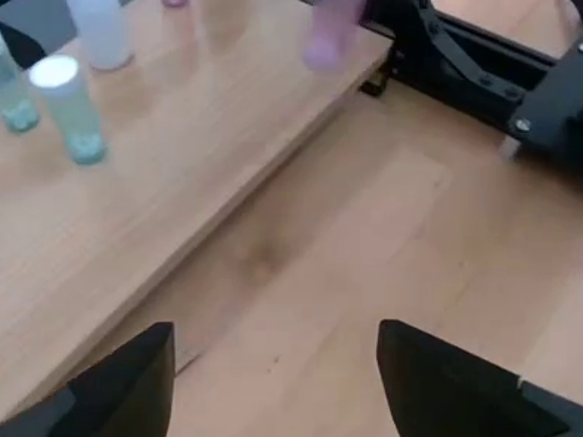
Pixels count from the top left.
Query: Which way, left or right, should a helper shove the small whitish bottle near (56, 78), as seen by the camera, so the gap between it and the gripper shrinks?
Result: right
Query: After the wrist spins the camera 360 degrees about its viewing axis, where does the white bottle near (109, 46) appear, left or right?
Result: left
